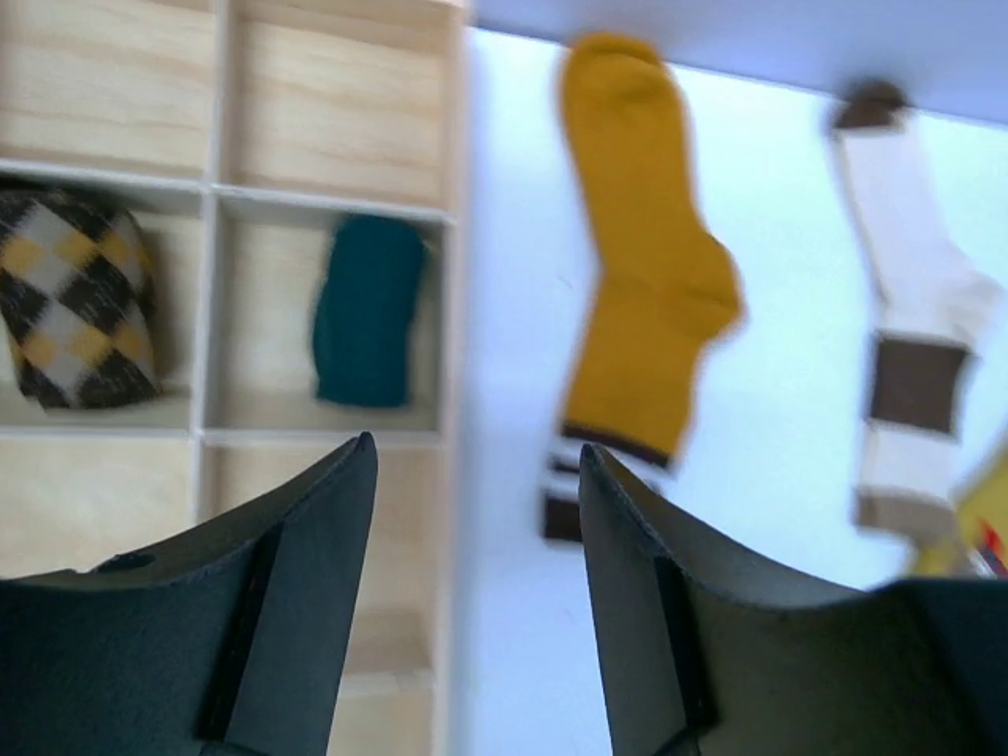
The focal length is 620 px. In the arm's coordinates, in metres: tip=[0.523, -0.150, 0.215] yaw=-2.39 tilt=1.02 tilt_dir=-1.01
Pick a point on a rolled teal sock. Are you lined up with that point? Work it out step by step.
Rolled teal sock: pixel (366, 307)
Going straight down, the gripper lands at: (384, 452)
Gap right in the picture ≈ -0.016 m
Gap up in the picture ≈ 0.070 m
Picture right, in the arm's axes = (cos(yaw), sin(yaw)) = (cos(-2.39), sin(-2.39)) = (-0.731, -0.683)
Picture up, in the arm's axes = (-sin(yaw), cos(yaw)) = (0.683, -0.731)
Move = gap right · picture right + gap up · picture up = -0.016 · (-0.731, -0.683) + 0.070 · (0.683, -0.731) = (0.060, -0.040) m
New position = tip + move = (0.523, -0.150) + (0.060, -0.040) = (0.583, -0.190) m
Length of the move = √(0.060² + (-0.040)²) = 0.072 m
Lined up (within 0.02 m)? 0.072 ≥ 0.02, so no
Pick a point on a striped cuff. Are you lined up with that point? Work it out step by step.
Striped cuff: pixel (608, 466)
Going straight down, the gripper lands at: (384, 452)
Gap right in the picture ≈ 0.020 m
Gap up in the picture ≈ -0.002 m
Picture right, in the arm's axes = (cos(yaw), sin(yaw)) = (cos(-2.39), sin(-2.39)) = (-0.731, -0.683)
Picture up, in the arm's axes = (-sin(yaw), cos(yaw)) = (0.683, -0.731)
Move = gap right · picture right + gap up · picture up = 0.020 · (-0.731, -0.683) + (-0.002) · (0.683, -0.731) = (-0.016, -0.012) m
New position = tip + move = (0.523, -0.150) + (-0.016, -0.012) = (0.507, -0.162) m
Length of the move = √((-0.016)² + (-0.012)²) = 0.02000 m
Lined up (within 0.02 m)? 0.02000 ≥ 0.02, so no
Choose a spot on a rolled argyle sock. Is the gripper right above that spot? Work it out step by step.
Rolled argyle sock: pixel (71, 290)
Going straight down, the gripper lands at: (384, 452)
Gap right in the picture ≈ -0.132 m
Gap up in the picture ≈ 0.061 m
Picture right, in the arm's axes = (cos(yaw), sin(yaw)) = (cos(-2.39), sin(-2.39)) = (-0.731, -0.683)
Picture up, in the arm's axes = (-sin(yaw), cos(yaw)) = (0.683, -0.731)
Move = gap right · picture right + gap up · picture up = -0.132 · (-0.731, -0.683) + 0.061 · (0.683, -0.731) = (0.138, 0.046) m
New position = tip + move = (0.523, -0.150) + (0.138, 0.046) = (0.661, -0.104) m
Length of the move = √(0.138² + 0.046²) = 0.145 m
Lined up (within 0.02 m)? 0.145 ≥ 0.02, so no
